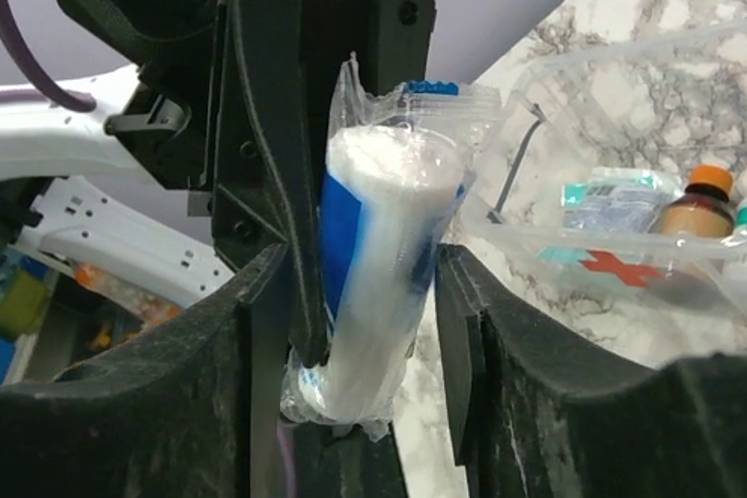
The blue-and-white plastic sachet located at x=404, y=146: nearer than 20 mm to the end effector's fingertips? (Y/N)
N
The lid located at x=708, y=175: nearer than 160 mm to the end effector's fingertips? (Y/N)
N
